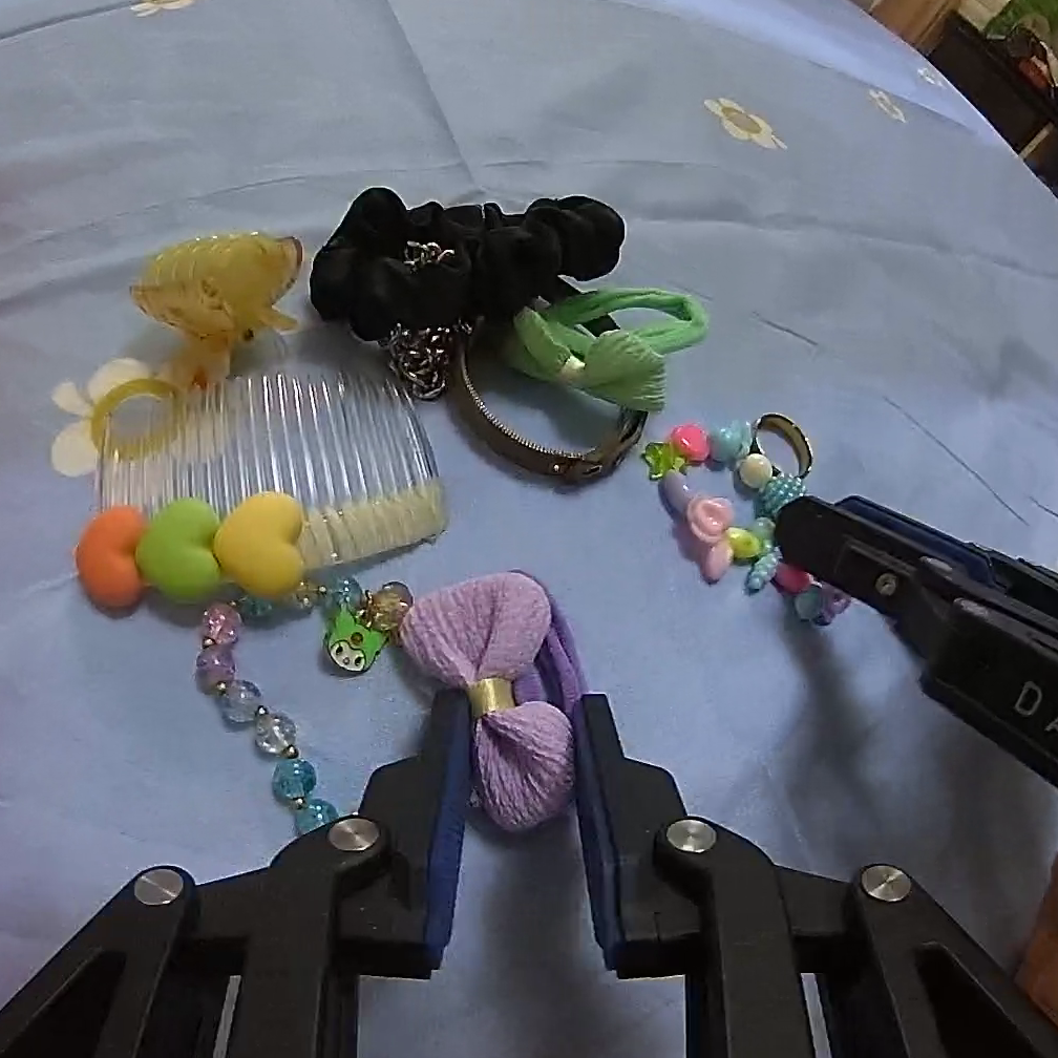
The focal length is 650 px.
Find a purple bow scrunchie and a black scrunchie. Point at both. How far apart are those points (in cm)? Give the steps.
Purple bow scrunchie: at (487, 628), depth ≈ 12.9 cm
Black scrunchie: at (499, 262), depth ≈ 14.3 cm
Gap in the image plane ≈ 8.4 cm
Depth gap = 14.3 - 12.9 = 1.4 cm
Straight-line distance = √(gap in the image plane² + depth gap²) = √(8.4² + 1.4²) = 8.5 cm
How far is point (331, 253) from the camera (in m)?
0.149
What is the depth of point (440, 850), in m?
0.081
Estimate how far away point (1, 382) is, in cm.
12.9
